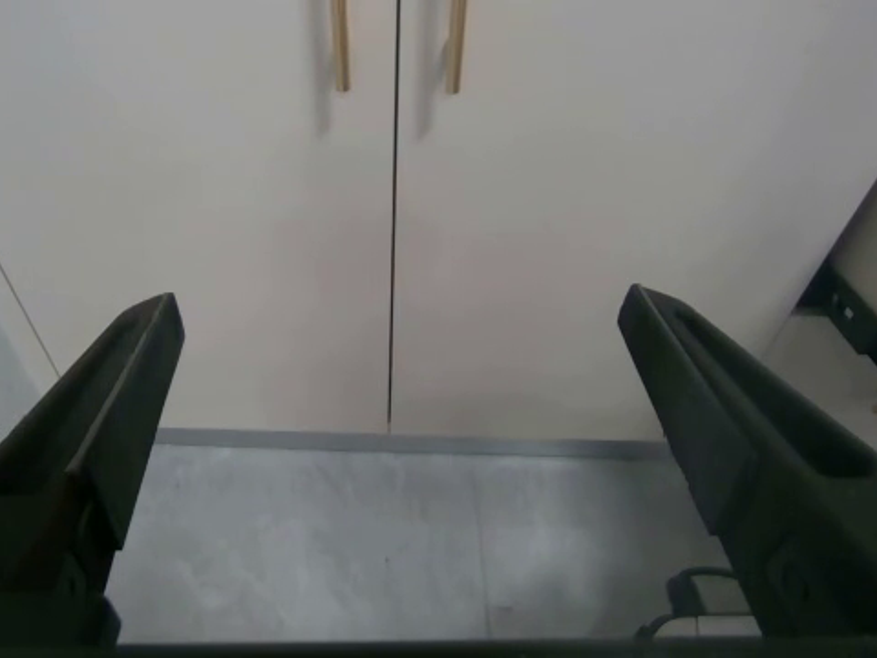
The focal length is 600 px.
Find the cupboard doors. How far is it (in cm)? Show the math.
Location: (545, 201)
Endpoints: (397, 220), (846, 220)
Apparent span = 846 - 397 = 449 px
Real span: about 37.8 cm
Distance = focal length * real span / apparent span = 600 * 37.8 / 449 = 50.5 cm
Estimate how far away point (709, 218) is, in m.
0.50
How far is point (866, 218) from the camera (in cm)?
50.0
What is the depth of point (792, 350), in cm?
60.2
